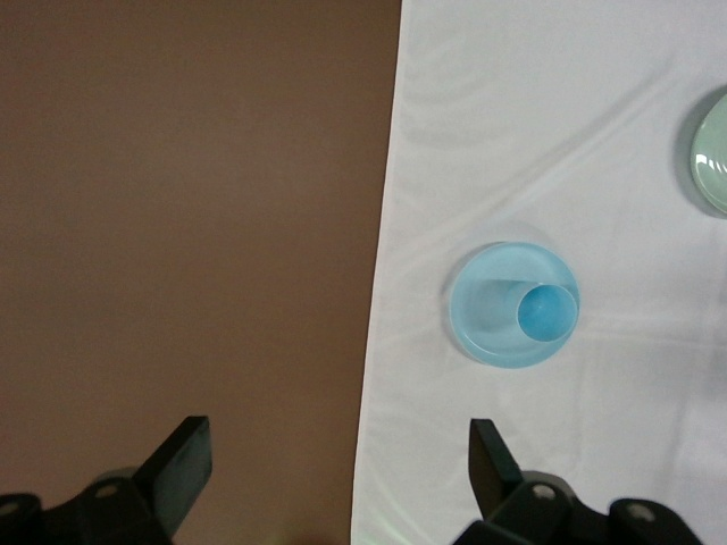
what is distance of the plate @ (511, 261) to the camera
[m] 0.626 m
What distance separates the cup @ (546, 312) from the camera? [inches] 24.0 in
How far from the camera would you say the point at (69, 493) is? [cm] 70.7 cm
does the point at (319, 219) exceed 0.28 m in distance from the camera yes
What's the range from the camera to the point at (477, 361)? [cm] 65.2 cm
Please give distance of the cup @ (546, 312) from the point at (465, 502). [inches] 12.9 in
